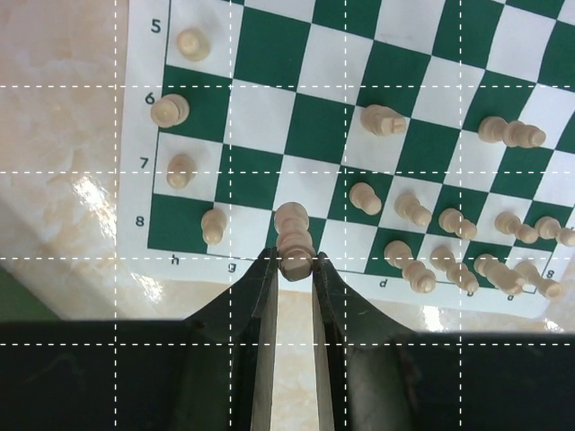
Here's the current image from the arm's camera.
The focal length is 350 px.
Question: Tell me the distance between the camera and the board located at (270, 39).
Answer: The board located at (270, 39) is at a depth of 19.3 centimetres.

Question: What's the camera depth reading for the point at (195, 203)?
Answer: From the look of it, the point at (195, 203) is 21.9 centimetres from the camera.

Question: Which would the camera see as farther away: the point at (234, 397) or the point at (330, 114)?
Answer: Of the point at (234, 397) and the point at (330, 114), the one with the larger depth is the point at (330, 114).

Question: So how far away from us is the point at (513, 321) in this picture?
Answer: From the viewpoint of this photo, the point at (513, 321) is 29.2 centimetres away.

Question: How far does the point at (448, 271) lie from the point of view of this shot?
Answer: From the look of it, the point at (448, 271) is 23.4 centimetres from the camera.

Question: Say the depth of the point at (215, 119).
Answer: In camera coordinates, the point at (215, 119) has a depth of 20.4 centimetres.

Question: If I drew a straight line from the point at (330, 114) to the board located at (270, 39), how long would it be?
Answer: A string stretched from the point at (330, 114) to the board located at (270, 39) would measure 5.3 centimetres.

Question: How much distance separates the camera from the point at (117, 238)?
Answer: The depth at the point at (117, 238) is 22.0 centimetres.

